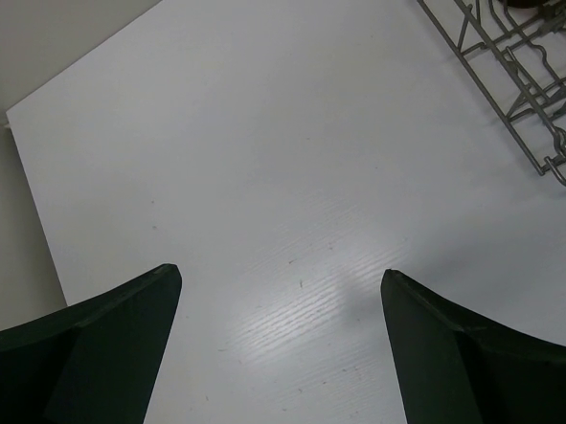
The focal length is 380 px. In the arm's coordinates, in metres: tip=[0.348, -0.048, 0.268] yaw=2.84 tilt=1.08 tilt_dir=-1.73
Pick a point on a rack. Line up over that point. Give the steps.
Rack: at (543, 48)
Spot straight below the gripper: (349, 291)
Offset right in the picture ≈ 0.198 m
Offset up in the picture ≈ 0.236 m
Picture right, in the arm's axes = (cos(yaw), sin(yaw)) = (cos(2.84), sin(2.84)) = (-0.955, 0.297)
Picture up, in the arm's axes = (-sin(yaw), cos(yaw)) = (-0.297, -0.955)
Move = offset right × picture right + offset up × picture up = 0.198 × (-0.955, 0.297) + 0.236 × (-0.297, -0.955) = (-0.259, -0.167) m
Goal = tip + move = (0.348, -0.048) + (-0.259, -0.167) = (0.089, -0.215) m
Length of the move = √((-0.259)² + (-0.167)²) = 0.308 m
Lined up before the move (within 0.02 m)? 0.308 ≥ 0.02, so no
